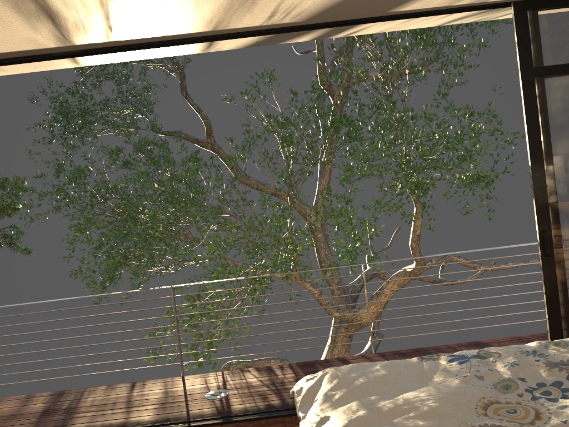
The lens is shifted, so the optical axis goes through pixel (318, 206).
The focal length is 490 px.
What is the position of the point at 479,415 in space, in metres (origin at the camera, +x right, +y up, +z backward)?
(0.54, -0.71, -1.67)

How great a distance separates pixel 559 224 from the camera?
3.17 m

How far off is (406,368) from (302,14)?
1990mm

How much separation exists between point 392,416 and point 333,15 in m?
2.26

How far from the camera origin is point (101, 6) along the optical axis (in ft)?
7.20

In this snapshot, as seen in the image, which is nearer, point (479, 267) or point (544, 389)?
point (544, 389)

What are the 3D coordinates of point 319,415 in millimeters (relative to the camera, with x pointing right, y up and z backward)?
(1, -790, -1853)

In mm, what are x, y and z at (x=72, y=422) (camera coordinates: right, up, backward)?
(-1737, -1525, -3459)

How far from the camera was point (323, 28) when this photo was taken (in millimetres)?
3219

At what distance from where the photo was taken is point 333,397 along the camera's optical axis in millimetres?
1961

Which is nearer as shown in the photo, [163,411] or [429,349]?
[163,411]

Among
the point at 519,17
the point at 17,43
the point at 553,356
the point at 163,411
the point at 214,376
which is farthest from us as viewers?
the point at 214,376

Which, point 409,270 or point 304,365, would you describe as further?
point 409,270

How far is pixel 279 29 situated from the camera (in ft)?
10.3

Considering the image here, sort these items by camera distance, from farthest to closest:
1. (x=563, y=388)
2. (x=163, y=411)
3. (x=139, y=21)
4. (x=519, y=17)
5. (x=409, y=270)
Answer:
(x=409, y=270) → (x=163, y=411) → (x=519, y=17) → (x=139, y=21) → (x=563, y=388)

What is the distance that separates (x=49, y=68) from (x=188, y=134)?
24.7 ft

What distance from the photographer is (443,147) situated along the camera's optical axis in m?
6.37

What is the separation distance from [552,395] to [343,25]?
2.46 metres

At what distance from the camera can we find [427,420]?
1630 mm

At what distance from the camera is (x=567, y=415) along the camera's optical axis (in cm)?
159

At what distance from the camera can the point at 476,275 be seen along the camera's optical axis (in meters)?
13.7

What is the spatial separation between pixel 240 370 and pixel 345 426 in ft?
8.71

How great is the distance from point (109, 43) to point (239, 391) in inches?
101
